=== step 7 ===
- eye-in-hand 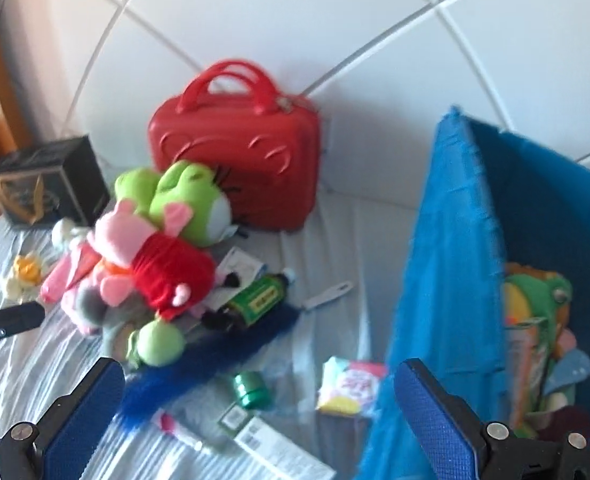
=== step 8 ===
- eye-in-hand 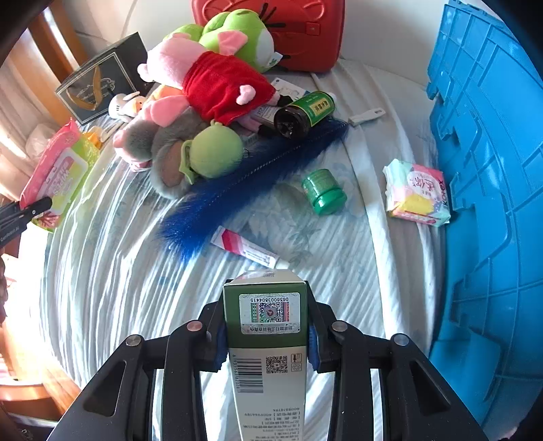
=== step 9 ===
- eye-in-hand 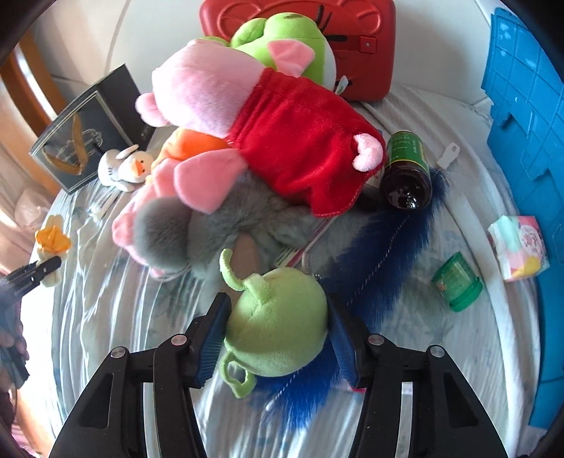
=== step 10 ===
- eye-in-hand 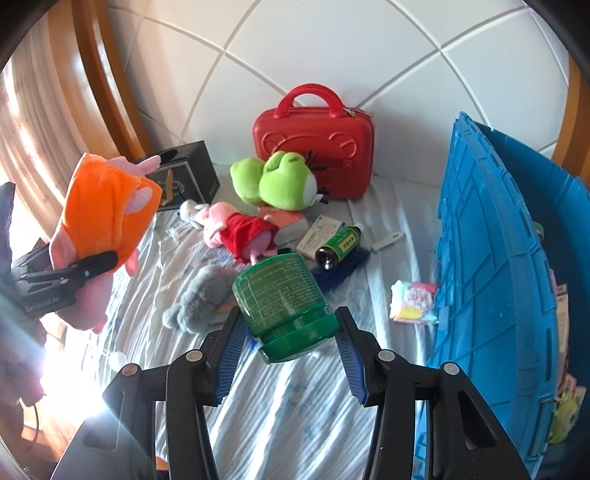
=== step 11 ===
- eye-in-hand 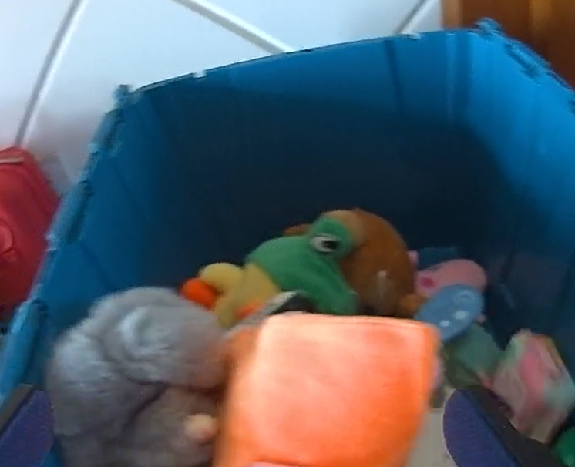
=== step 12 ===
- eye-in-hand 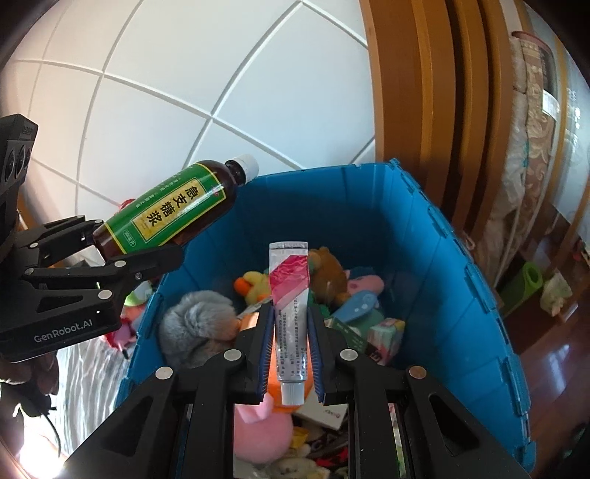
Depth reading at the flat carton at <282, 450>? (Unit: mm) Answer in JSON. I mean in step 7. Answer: {"result_mm": 293}
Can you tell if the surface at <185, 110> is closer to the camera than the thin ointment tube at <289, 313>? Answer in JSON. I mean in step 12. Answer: {"result": false}
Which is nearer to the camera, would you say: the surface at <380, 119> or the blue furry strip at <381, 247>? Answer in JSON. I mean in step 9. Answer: {"result": "blue furry strip at <381, 247>"}
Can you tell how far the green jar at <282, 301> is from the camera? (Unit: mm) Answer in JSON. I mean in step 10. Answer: {"result_mm": 94}
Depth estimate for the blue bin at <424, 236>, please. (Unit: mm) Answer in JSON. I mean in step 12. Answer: {"result_mm": 305}
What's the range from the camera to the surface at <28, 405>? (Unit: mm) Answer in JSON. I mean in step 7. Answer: {"result_mm": 337}
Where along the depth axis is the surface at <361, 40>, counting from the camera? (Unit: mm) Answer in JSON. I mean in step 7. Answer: {"result_mm": 498}
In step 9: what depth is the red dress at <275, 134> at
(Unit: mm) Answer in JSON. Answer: {"result_mm": 126}
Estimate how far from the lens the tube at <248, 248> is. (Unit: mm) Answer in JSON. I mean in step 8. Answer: {"result_mm": 234}
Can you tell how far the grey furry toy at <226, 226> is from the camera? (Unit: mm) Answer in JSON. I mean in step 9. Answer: {"result_mm": 150}
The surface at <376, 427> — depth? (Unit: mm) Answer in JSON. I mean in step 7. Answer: {"result_mm": 253}
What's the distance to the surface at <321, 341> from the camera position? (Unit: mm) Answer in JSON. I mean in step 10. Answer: {"result_mm": 91}
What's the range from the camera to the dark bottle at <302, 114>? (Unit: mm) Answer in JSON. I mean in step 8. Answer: {"result_mm": 228}
